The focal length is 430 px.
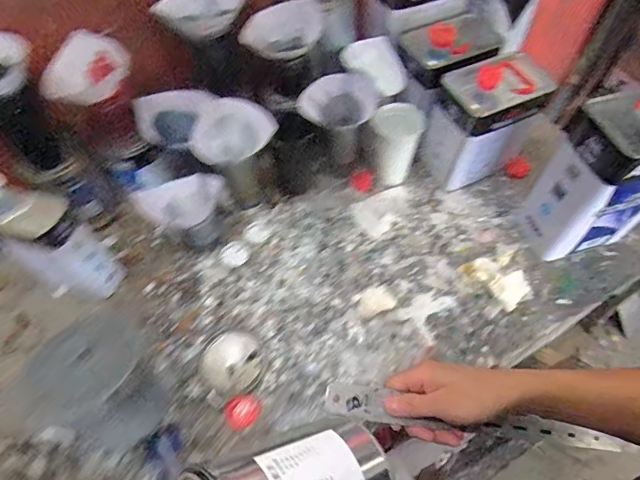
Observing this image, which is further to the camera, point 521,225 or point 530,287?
point 521,225

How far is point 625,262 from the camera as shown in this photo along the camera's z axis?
72.9 centimetres

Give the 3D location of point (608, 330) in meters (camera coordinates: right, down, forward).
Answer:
(1.007, 0.315, 1.460)

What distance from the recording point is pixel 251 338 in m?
0.64

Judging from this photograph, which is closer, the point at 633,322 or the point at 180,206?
the point at 180,206

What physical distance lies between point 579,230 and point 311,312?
438mm

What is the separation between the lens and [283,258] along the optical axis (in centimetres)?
73.2

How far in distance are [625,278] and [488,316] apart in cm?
26.9

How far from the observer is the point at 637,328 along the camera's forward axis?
4.722ft

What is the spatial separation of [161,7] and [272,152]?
27.5 centimetres

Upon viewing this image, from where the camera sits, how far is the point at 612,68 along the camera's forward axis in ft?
3.43

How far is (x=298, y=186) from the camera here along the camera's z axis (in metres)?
0.82

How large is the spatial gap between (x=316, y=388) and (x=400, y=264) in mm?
246

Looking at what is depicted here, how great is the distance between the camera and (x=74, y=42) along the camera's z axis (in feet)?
2.09

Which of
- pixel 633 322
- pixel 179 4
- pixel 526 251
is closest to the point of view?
pixel 179 4

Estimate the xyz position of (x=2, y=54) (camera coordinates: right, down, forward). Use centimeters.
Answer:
(-41.6, -24.3, 58.7)

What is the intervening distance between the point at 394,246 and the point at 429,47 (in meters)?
0.36

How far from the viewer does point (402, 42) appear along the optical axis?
774 mm

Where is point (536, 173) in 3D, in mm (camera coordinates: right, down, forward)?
(425, -130, 829)

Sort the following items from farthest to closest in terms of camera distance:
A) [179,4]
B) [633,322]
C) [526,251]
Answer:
[633,322]
[526,251]
[179,4]

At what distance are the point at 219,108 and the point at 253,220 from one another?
0.643 ft

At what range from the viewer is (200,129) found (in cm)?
69.9

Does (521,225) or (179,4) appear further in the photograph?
(521,225)
